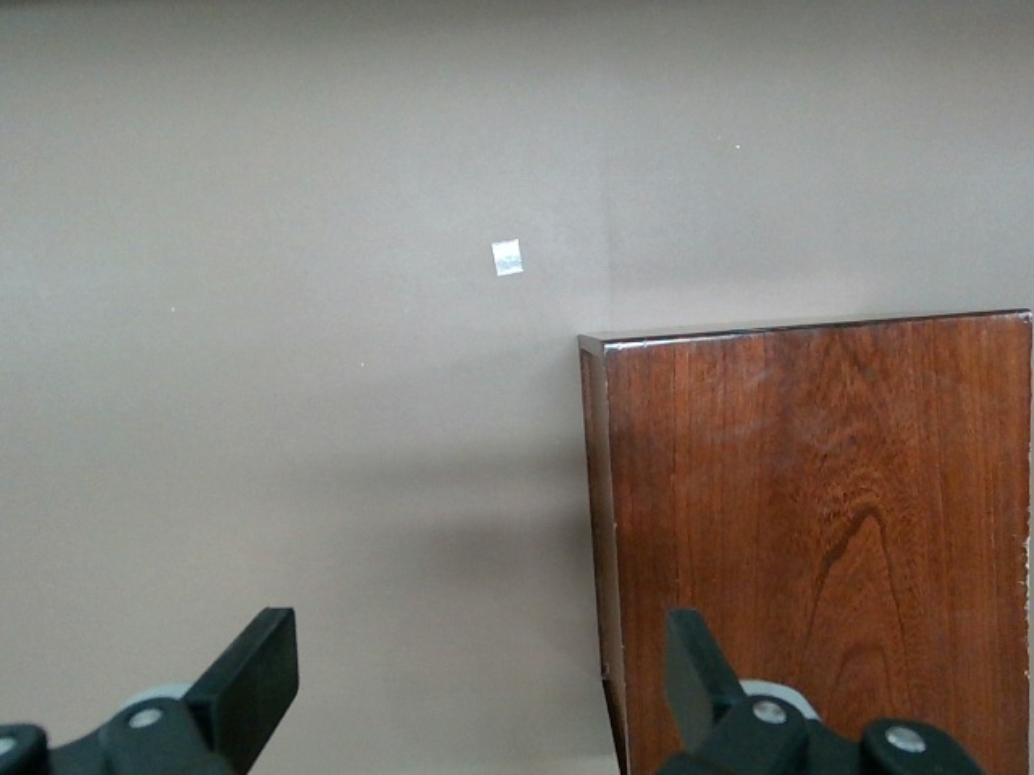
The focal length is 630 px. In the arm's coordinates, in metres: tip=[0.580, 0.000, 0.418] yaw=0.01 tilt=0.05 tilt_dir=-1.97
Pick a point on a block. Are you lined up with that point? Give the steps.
Block: at (816, 485)
Spot straight below the gripper: (520, 401)
Gap right in the image ≈ 0.186 m
Gap up in the image ≈ -0.025 m
Image right, in the arm's axes = (cos(yaw), sin(yaw)) = (cos(0.01), sin(0.01)) = (1.000, 0.010)
Image up, in the arm's axes = (-sin(yaw), cos(yaw)) = (-0.010, 1.000)
Move = gap right × image right + gap up × image up = 0.186 × (1.000, 0.010) + (-0.025) × (-0.010, 1.000) = (0.186, -0.023) m
New position = tip + move = (0.580, 0.000) + (0.186, -0.023) = (0.766, -0.023) m
Distance to move = √(0.186² + (-0.023)²) = 0.187 m
Lined up (within 0.02 m)? 0.187 ≥ 0.02, so no
